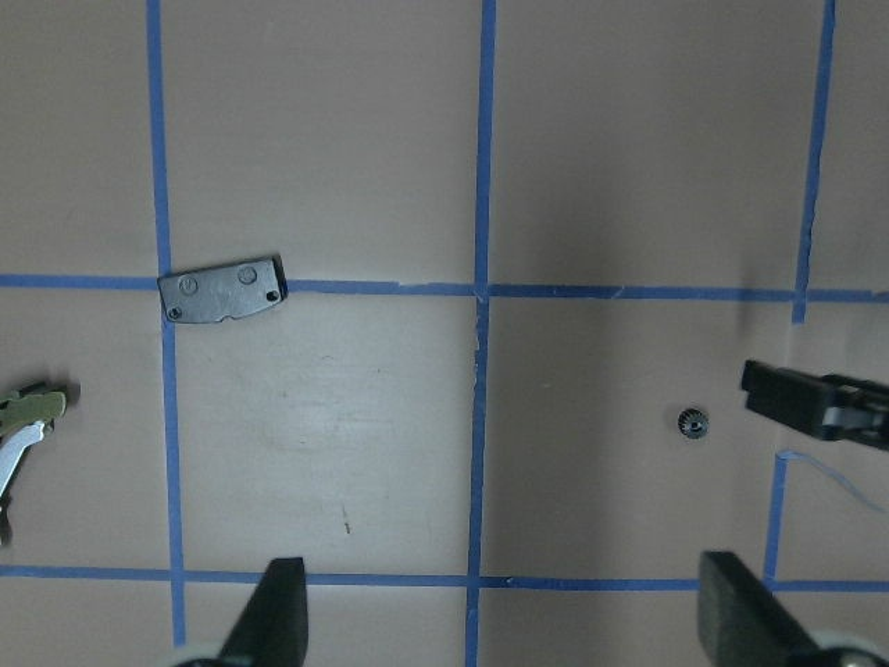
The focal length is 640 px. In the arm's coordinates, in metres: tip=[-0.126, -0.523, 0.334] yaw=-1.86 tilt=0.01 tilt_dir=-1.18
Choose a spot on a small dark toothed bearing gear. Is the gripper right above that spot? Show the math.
Small dark toothed bearing gear: pixel (692, 420)
Spot straight below the gripper: (465, 362)
Error right in the picture ≈ 0.174 m
Error up in the picture ≈ -0.049 m
Picture right, in the arm's axes = (cos(yaw), sin(yaw)) = (cos(-1.86), sin(-1.86)) = (-0.285, -0.958)
Picture up, in the arm's axes = (-sin(yaw), cos(yaw)) = (0.958, -0.285)
Move = error right · picture right + error up · picture up = 0.174 · (-0.285, -0.958) + (-0.049) · (0.958, -0.285) = (-0.097, -0.153) m
New position = tip + move = (-0.126, -0.523) + (-0.097, -0.153) = (-0.223, -0.676) m
Length of the move = √((-0.097)² + (-0.153)²) = 0.181 m
Lined up (within 0.02 m)? 0.181 ≥ 0.02, so no
